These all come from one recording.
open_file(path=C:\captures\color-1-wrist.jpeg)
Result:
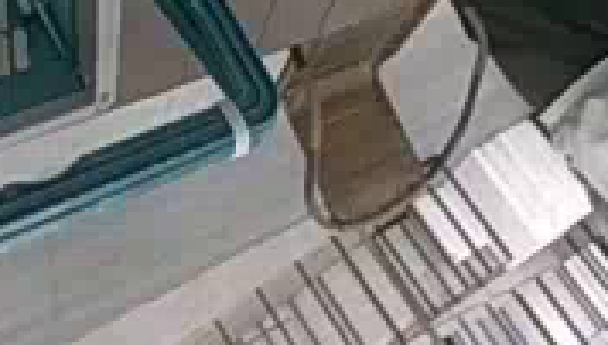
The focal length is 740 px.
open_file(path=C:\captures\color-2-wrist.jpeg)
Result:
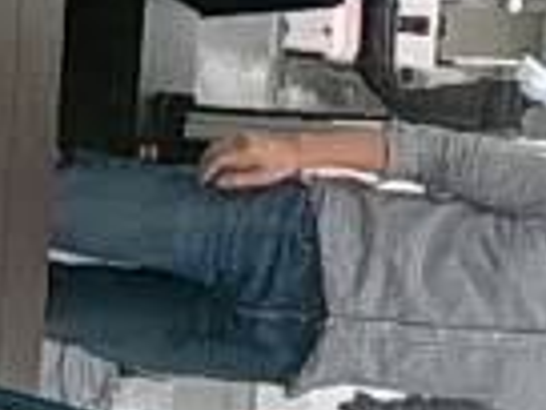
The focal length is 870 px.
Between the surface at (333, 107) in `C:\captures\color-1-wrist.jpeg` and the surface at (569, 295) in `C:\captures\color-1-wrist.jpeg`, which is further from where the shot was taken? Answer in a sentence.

For the surface at (569, 295) in `C:\captures\color-1-wrist.jpeg` versus the surface at (333, 107) in `C:\captures\color-1-wrist.jpeg`, the deeper object is the surface at (569, 295) in `C:\captures\color-1-wrist.jpeg`.

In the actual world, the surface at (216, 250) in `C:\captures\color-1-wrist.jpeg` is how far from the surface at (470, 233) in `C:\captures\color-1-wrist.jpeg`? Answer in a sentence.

From the surface at (216, 250) in `C:\captures\color-1-wrist.jpeg` to the surface at (470, 233) in `C:\captures\color-1-wrist.jpeg` it is 1.96 m.

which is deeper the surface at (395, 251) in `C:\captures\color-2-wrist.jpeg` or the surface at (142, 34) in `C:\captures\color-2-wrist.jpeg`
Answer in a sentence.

Of the surface at (395, 251) in `C:\captures\color-2-wrist.jpeg` and the surface at (142, 34) in `C:\captures\color-2-wrist.jpeg`, the one sitting further away is the surface at (142, 34) in `C:\captures\color-2-wrist.jpeg`.

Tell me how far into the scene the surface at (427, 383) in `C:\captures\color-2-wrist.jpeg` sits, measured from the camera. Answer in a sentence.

The surface at (427, 383) in `C:\captures\color-2-wrist.jpeg` appears at a camera distance of 1.29 m.

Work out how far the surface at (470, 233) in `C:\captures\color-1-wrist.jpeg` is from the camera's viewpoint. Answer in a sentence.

The surface at (470, 233) in `C:\captures\color-1-wrist.jpeg` has a depth from the camera of 5.04 m.

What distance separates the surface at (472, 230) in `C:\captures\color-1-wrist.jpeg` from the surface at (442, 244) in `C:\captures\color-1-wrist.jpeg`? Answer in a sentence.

The distance of the surface at (472, 230) in `C:\captures\color-1-wrist.jpeg` from the surface at (442, 244) in `C:\captures\color-1-wrist.jpeg` is about 0.24 m.

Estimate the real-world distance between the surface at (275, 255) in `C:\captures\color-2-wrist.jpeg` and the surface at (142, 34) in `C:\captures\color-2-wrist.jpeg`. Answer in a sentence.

Going straight from the surface at (275, 255) in `C:\captures\color-2-wrist.jpeg` to the surface at (142, 34) in `C:\captures\color-2-wrist.jpeg` covers 1.24 m.

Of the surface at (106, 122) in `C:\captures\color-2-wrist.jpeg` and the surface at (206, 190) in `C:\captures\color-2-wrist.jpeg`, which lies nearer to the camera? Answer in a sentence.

In the depth comparison of the surface at (106, 122) in `C:\captures\color-2-wrist.jpeg` and the surface at (206, 190) in `C:\captures\color-2-wrist.jpeg`, the closer one is the surface at (206, 190) in `C:\captures\color-2-wrist.jpeg`.

